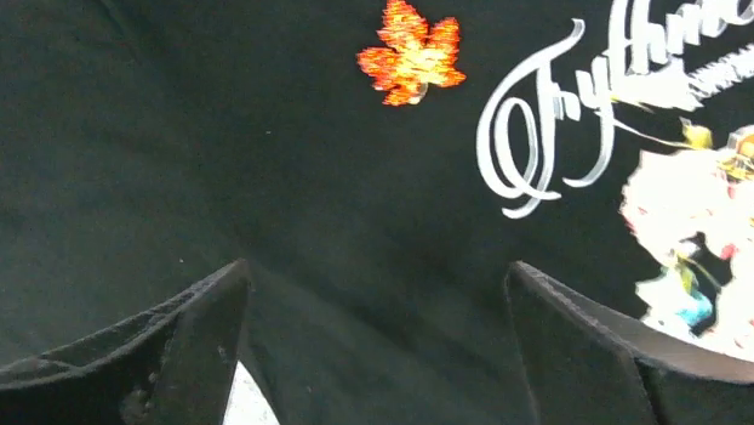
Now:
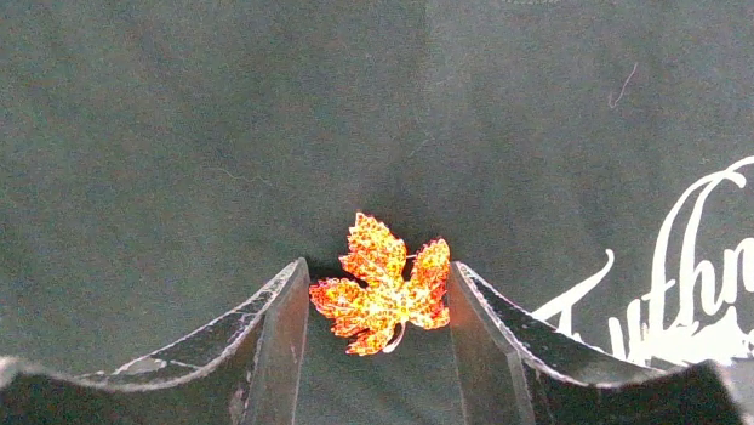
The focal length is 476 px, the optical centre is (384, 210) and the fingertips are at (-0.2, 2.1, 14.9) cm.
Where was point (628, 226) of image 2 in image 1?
[588, 0]
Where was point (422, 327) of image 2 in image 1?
[440, 85]
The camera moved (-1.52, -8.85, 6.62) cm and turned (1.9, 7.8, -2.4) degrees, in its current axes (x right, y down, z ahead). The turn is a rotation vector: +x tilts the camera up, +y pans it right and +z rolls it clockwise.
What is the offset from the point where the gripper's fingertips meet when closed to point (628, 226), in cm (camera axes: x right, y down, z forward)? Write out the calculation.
Match in image 1: (588, 0)
Lens distortion: small
Corrected for the turn = (588, 0) rotated by (-1.9, -7.8, 2.4) degrees = (521, 35)
Parallax in y = 35 - 226 = -191 px
Pixels from centre = 35 - 210 = -175 px
Depth = (focal length * move down - pixels from centre * move ahead) / parallax = (476 * (-8.85) - (-175) * 6.62) / (-191) = (-4212.6 - (-1158.5)) / (-191) = -3054.1 / (-191) = 16.0 cm
Right of the camera = (x - centre x) * depth / focal length = (628 - 384) * 16.0 / 476 = 8.2 cm
Down from the camera = (y - centre y) * depth / focal length = (226 - 210) * 16.0 / 476 = 0.5 cm
Offset = (right, down, depth) - fingertips = (8.2, 0.5, 16.0) - (-0.2, 2.1, 14.9) = (8.4, -1.6, 1.1) cm
Between the fingers? no
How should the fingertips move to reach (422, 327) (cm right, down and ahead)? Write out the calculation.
Match in image 1: (440, 85)
Lens distortion: small
Corrected for the turn = (440, 85) rotated by (-1.9, -7.8, 2.4) degrees = (380, 104)
Parallax in y = 104 - 327 = -223 px
Pixels from centre = 104 - 210 = -106 px
Depth = (focal length * move down - pixels from centre * move ahead) / parallax = (476 * (-8.85) - (-106) * 6.62) / (-223) = (-4212.6 - (-701.72)) / (-223) = -3510.88 / (-223) = 15.7 cm
Right of the camera = (x - centre x) * depth / focal length = (422 - 384) * 15.7 / 476 = 1.3 cm
Down from the camera = (y - centre y) * depth / focal length = (327 - 210) * 15.7 / 476 = 3.9 cm
Offset = (right, down, depth) - fingertips = (1.3, 3.9, 15.7) - (-0.2, 2.1, 14.9) = (1.5, 1.8, 0.8) cm
Between the fingers? maybe
